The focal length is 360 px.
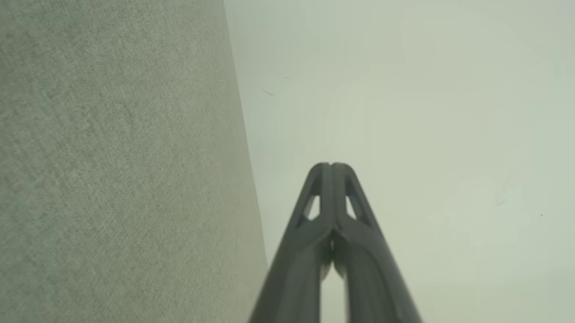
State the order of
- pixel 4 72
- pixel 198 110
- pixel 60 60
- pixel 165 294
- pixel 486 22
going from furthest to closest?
1. pixel 486 22
2. pixel 198 110
3. pixel 165 294
4. pixel 60 60
5. pixel 4 72

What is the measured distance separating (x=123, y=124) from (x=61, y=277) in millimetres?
87

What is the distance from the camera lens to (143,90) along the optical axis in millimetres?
229

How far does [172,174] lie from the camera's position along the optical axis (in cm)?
26.8

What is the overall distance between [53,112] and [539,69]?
22.51 inches

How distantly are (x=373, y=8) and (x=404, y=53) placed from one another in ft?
0.258

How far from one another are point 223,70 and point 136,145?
0.617ft

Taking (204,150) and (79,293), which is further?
(204,150)

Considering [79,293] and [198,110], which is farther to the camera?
[198,110]

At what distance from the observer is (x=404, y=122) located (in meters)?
0.543

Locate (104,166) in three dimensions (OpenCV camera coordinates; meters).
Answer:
(-0.098, 0.003, 0.195)

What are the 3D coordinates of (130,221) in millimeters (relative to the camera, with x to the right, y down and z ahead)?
(-95, 37, 220)

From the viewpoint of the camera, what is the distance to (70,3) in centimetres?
16.9

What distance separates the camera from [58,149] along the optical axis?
167mm

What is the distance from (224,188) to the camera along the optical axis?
382 millimetres

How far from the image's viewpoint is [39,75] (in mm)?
155

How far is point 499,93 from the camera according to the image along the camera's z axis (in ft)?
1.630

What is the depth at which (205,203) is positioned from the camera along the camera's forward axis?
0.330 meters

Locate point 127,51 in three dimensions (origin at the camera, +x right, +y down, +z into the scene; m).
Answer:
(-0.094, -0.065, 0.213)

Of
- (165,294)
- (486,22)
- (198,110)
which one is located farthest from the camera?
(486,22)

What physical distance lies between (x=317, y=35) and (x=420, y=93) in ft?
0.586

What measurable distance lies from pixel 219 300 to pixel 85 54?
0.923ft
